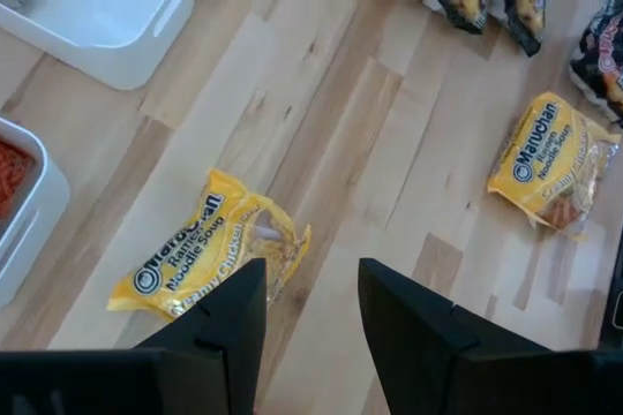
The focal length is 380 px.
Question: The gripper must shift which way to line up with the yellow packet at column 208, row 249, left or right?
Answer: Left, no doubt.

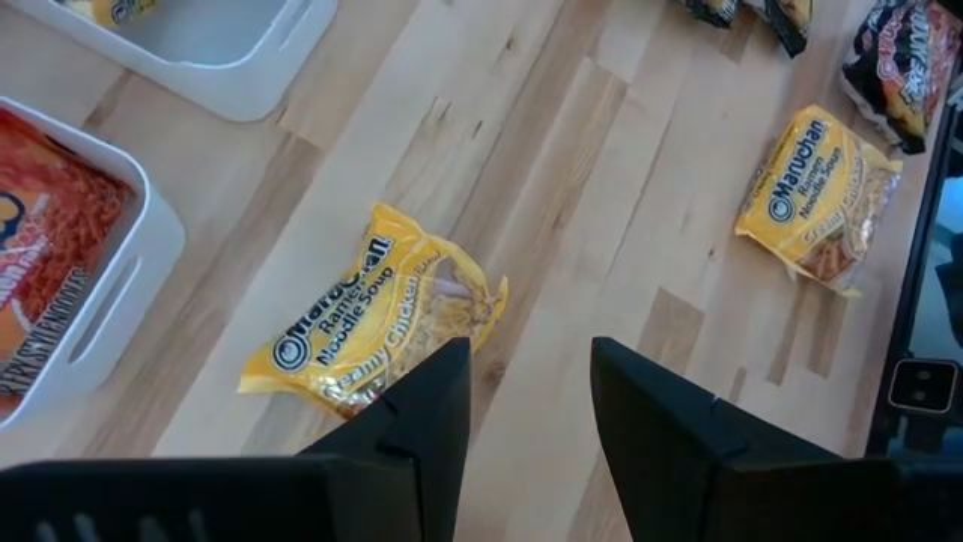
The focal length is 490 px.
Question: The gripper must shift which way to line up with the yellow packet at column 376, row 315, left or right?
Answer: Left, no doubt.

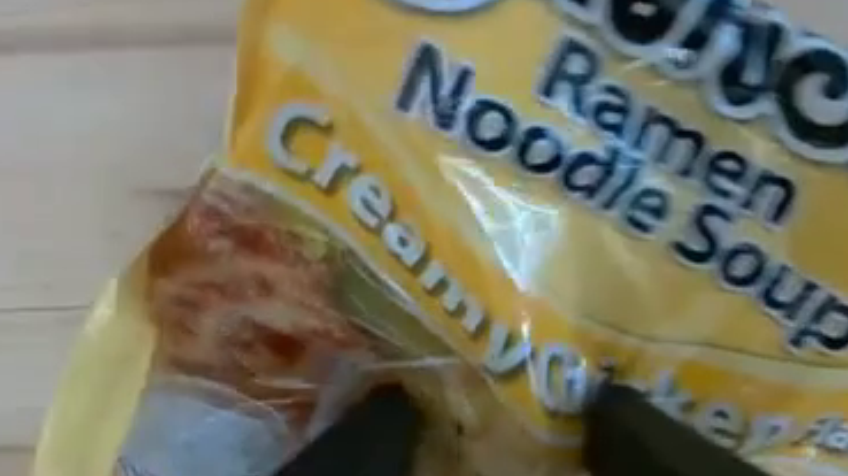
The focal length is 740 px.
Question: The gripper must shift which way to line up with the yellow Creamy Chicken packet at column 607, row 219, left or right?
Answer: Right, no doubt.

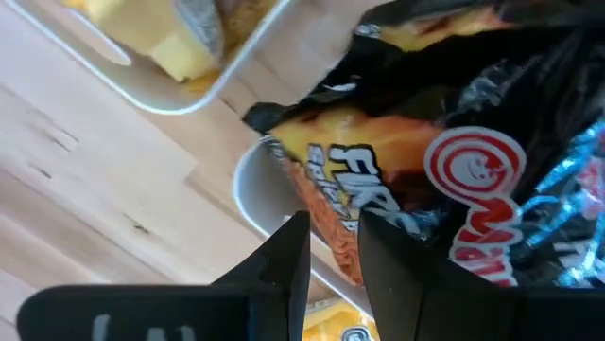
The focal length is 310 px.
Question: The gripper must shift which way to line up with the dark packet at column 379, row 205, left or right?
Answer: Right, no doubt.

